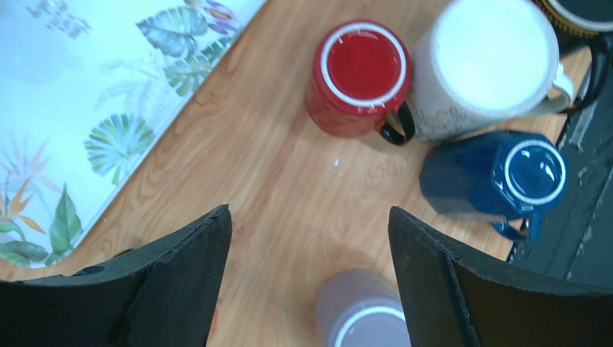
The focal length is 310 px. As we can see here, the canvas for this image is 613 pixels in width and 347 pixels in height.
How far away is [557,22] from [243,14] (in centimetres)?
28.5

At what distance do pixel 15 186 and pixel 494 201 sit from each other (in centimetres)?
43.6

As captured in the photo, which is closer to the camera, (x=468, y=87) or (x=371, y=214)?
(x=468, y=87)

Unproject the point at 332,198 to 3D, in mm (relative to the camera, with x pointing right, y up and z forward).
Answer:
(22, -23, 329)

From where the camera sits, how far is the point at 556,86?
0.830ft

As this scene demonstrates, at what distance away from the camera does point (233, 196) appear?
322 mm

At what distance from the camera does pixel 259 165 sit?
32.6 cm

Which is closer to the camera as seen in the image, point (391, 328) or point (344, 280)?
point (391, 328)

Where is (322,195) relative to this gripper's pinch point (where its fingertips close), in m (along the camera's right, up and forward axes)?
(0.013, -0.003, 0.179)

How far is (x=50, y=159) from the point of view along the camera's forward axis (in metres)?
0.308

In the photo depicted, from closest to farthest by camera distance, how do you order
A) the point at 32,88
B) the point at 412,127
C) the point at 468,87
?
the point at 468,87 → the point at 412,127 → the point at 32,88

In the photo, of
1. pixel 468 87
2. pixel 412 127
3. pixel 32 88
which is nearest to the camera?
pixel 468 87

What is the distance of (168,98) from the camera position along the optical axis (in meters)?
0.319

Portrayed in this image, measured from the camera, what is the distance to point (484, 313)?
68mm

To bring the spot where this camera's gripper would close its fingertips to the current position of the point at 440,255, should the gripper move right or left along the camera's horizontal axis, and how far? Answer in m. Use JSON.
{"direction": "right", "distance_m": 0.039}

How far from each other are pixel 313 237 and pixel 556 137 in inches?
11.63

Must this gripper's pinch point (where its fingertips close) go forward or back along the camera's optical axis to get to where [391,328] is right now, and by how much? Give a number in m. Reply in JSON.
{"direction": "forward", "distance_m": 0.088}

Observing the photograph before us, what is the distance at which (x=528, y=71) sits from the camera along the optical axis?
0.769ft

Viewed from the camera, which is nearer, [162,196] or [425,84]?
[425,84]

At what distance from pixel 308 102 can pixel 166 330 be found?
26.3 centimetres

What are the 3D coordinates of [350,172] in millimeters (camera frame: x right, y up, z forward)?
(41, 4, 332)

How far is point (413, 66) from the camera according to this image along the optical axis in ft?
0.855

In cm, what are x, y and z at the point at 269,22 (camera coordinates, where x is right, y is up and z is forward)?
(-4.6, 16.7, 33.7)

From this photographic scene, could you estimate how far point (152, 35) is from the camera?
32.1 cm

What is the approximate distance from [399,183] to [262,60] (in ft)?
0.645

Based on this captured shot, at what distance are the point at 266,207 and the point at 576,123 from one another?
35.9 cm

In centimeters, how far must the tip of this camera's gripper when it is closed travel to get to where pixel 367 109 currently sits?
13.2
